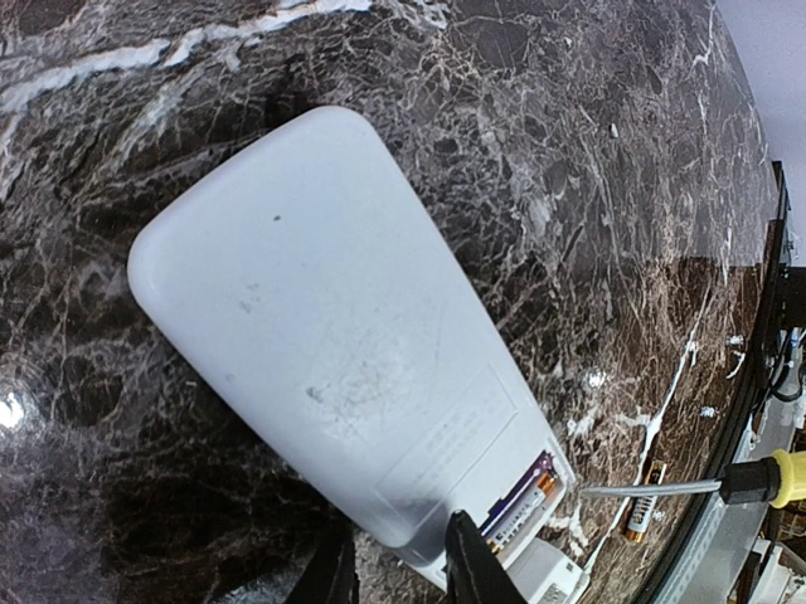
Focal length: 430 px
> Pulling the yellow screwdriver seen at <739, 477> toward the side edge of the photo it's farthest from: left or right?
left
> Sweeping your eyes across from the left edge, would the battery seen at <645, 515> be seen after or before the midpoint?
after
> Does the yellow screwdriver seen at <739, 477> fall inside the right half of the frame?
yes
